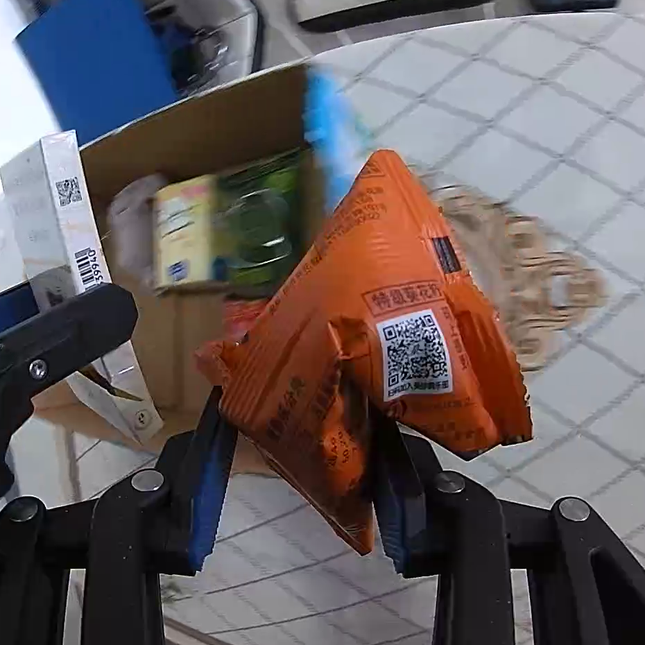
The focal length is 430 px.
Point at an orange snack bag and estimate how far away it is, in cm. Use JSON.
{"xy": [382, 315], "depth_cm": 8.9}
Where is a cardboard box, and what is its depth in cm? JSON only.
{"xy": [243, 121], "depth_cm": 31.1}
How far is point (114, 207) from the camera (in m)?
0.404
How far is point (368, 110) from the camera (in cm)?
34.0
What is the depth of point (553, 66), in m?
0.267
